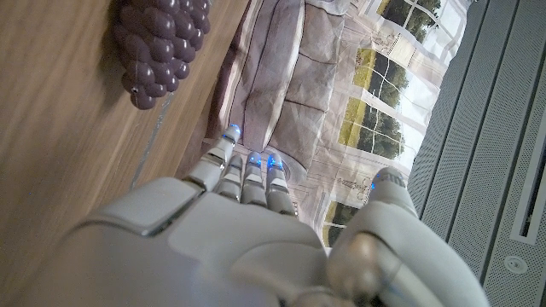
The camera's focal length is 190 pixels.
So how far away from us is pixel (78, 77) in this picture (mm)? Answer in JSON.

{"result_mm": 145}

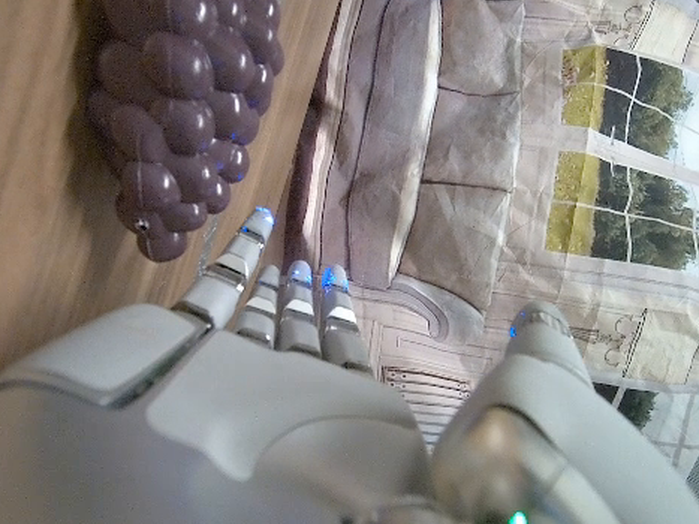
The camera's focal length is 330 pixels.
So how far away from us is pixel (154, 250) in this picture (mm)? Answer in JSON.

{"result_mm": 141}

